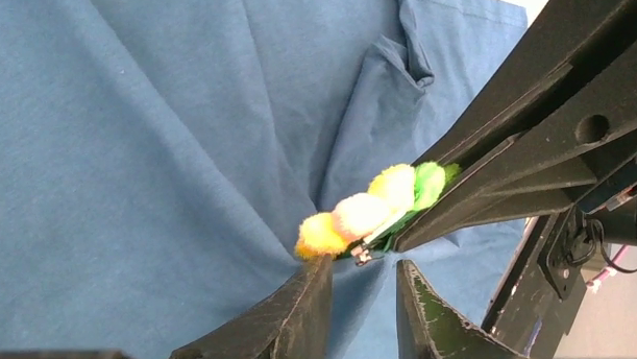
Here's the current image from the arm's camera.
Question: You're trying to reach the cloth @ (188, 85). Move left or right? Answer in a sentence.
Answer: For alignment with the cloth @ (188, 85), the direction of travel is left.

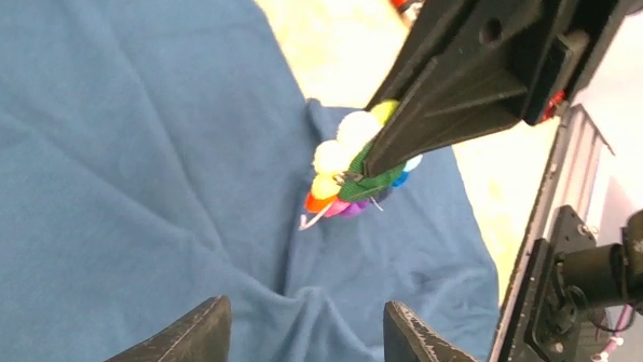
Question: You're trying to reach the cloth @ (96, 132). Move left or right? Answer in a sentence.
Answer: For alignment with the cloth @ (96, 132), the direction of travel is left.

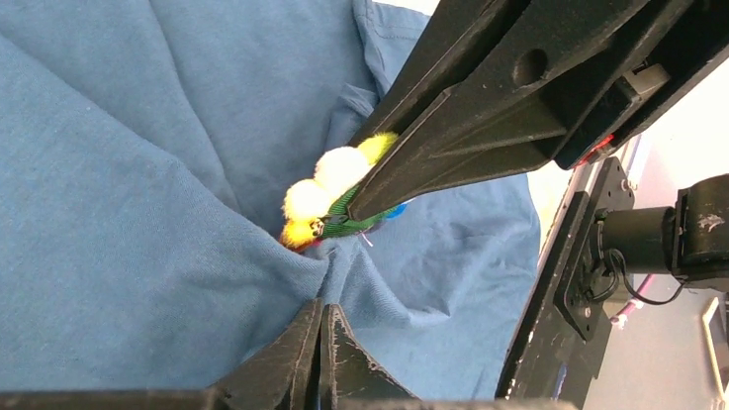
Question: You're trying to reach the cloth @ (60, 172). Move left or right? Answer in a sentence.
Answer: For alignment with the cloth @ (60, 172), the direction of travel is left.

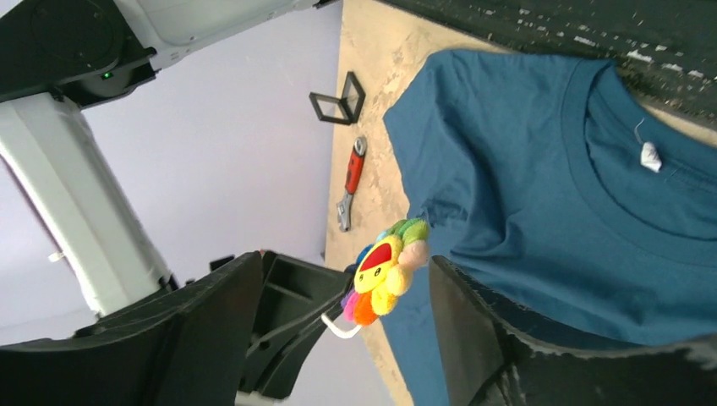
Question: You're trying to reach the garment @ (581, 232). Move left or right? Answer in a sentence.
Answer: For alignment with the garment @ (581, 232), the direction of travel is right.

